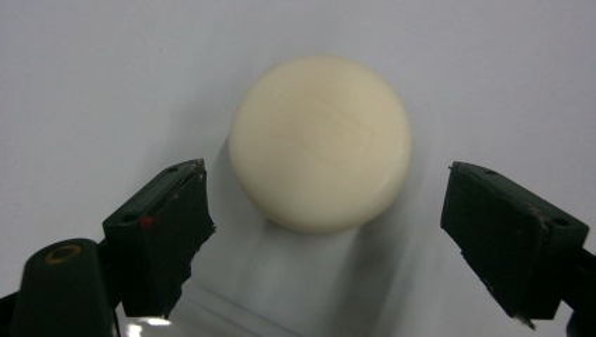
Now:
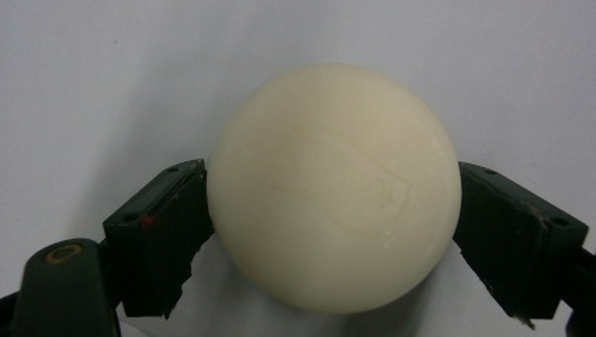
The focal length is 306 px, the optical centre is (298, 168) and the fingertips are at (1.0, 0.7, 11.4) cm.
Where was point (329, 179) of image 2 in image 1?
[315, 130]
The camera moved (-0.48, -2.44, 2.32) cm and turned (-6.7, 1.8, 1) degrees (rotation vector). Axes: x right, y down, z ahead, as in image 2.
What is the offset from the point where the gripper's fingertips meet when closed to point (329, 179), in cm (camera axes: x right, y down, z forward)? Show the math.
In image 1: (315, 130)
Lens distortion: small
With the camera's turn undone = (315, 130) rotated by (6.7, -1.8, -1) degrees = (305, 93)
Disparity in y = 93 - 179 = -86 px
Pixels from centre = 93 - 168 = -75 px
Depth = (focal length × move down - pixels from centre × move ahead) / disparity = (306 × (-2.44) - (-75) × 2.32) / (-86) = (-746.64 - (-174)) / (-86) = -572.64 / (-86) = 6.7 cm
Right of the camera = (x - centre x) × depth / focal length = (329 - 298) × 6.7 / 306 = 0.7 cm
Down from the camera = (y - centre y) × depth / focal length = (179 - 168) × 6.7 / 306 = 0.2 cm
Offset = (right, down, depth) - fingertips = (0.7, 0.2, 6.7) - (1.0, 0.7, 11.4) = (-0.3, -0.5, -4.7) cm
If I closed now, would that point be between the fingertips? no
